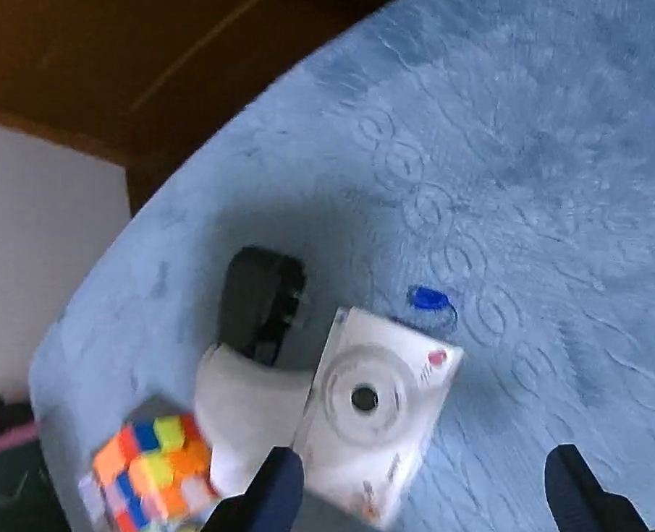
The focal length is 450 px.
- distance from camera to the point at (145,64) (meters): 1.062
- more distant of the point at (154,413) / the point at (473,148): point at (154,413)
- nearest to cam (the point at (219,105)|the point at (116,351)): point at (116,351)
- the point at (544,145) or the point at (328,61) farther away: point at (328,61)
- true distance the point at (328,61) to the point at (544,145) (meters): 0.134
- the point at (116,351) ↔ the point at (219,105) distance (meters): 1.146
